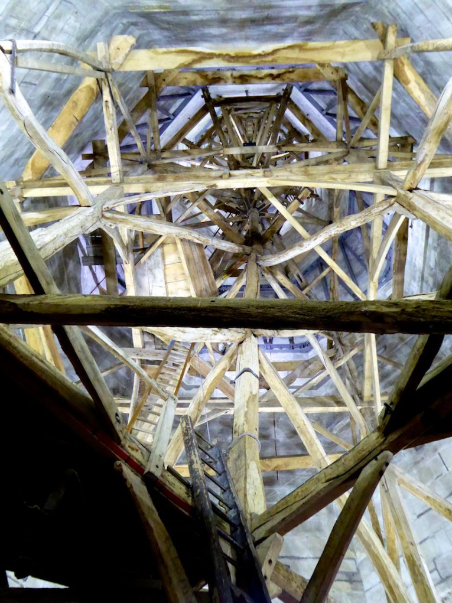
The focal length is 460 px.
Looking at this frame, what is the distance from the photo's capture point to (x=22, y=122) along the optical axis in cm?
413

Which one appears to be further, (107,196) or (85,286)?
(85,286)

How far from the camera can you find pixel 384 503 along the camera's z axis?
5.47 metres

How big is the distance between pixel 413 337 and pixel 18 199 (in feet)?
23.4

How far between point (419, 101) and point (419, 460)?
18.5ft

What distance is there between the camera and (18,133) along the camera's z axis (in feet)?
17.7

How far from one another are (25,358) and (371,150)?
6079 millimetres

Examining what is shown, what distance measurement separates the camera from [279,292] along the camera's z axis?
24.7ft

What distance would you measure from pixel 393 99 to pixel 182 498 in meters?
6.48

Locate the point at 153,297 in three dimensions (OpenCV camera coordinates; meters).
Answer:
(-0.35, -0.02, 2.21)

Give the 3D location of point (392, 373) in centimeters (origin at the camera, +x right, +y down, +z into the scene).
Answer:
(336, 145, 933)

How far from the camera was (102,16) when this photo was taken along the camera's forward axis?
5597 mm

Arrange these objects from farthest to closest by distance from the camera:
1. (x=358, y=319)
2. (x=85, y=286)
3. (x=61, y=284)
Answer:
(x=85, y=286), (x=61, y=284), (x=358, y=319)

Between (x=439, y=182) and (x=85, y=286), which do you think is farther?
(x=85, y=286)

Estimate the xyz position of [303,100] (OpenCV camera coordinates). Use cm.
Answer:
(161, -420, 967)

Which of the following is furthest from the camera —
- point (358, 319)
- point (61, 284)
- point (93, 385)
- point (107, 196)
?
point (61, 284)

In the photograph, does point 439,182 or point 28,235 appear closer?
point 28,235

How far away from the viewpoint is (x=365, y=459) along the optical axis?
98.3 inches

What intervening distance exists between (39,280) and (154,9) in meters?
4.92

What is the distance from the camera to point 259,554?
2442 mm

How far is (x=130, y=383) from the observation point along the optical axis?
33.1ft

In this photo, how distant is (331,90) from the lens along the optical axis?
29.0 feet

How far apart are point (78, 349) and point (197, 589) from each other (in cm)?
143
